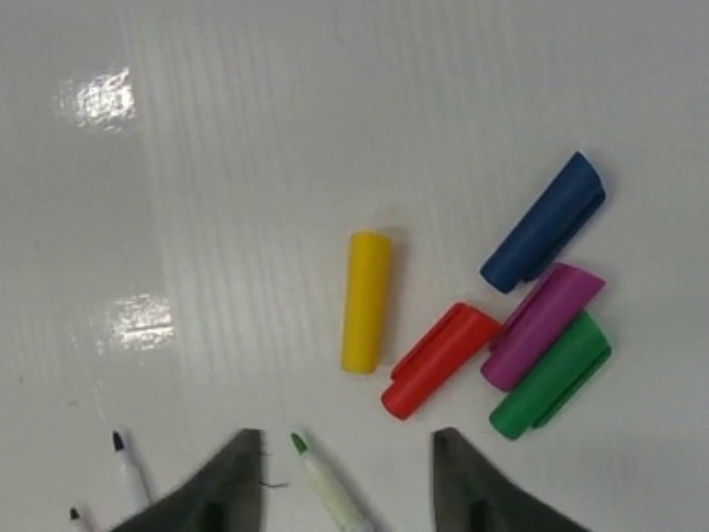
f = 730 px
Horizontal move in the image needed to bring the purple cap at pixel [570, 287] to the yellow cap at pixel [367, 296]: left.
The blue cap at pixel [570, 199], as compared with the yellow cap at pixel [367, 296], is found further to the right in the image.
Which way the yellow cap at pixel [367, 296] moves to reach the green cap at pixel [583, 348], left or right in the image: right.
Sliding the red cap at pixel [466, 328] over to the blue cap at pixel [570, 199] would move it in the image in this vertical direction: up.
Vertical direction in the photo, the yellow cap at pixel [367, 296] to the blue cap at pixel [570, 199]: up.
